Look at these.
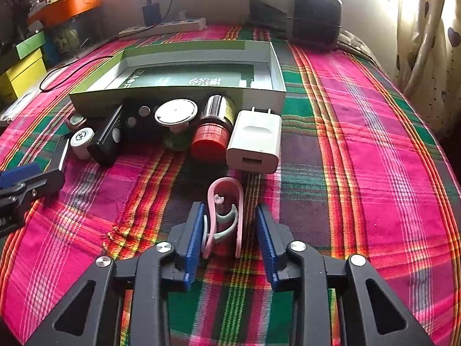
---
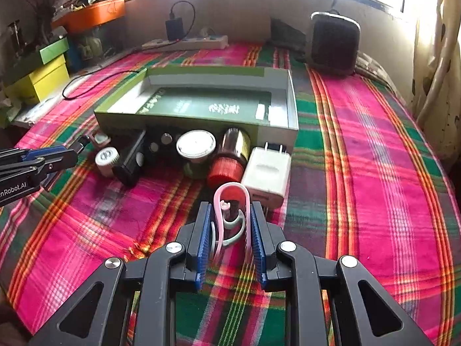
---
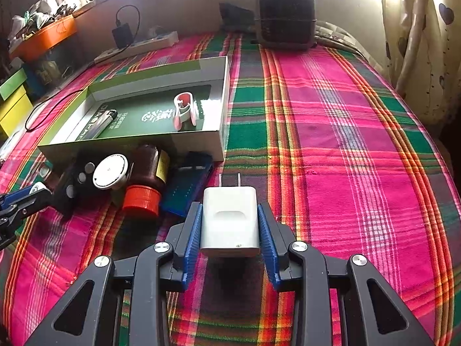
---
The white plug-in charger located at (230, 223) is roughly 3.1cm across.
